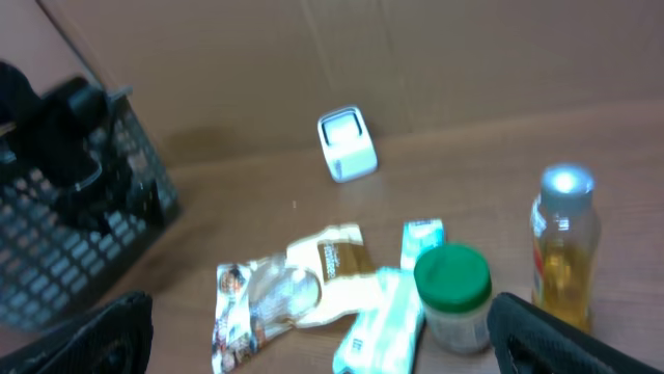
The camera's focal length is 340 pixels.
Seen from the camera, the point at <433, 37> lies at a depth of 580 mm.
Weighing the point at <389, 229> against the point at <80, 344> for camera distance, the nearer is the point at <80, 344>.
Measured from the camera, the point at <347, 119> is 648 mm away.
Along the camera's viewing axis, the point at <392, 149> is 672 mm out.
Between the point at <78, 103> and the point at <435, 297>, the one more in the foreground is the point at <435, 297>.
